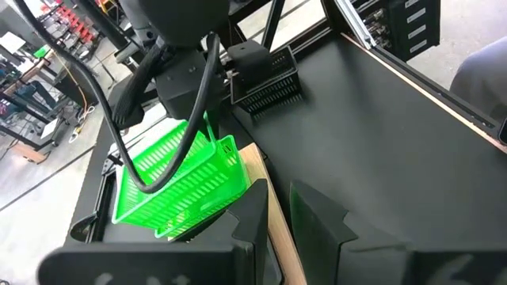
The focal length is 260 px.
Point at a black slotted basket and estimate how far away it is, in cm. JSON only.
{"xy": [270, 94], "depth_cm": 53.9}
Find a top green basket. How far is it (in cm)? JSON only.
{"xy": [208, 182], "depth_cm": 30.9}
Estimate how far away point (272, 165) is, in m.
0.456
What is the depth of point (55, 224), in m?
2.347
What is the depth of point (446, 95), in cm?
37.1
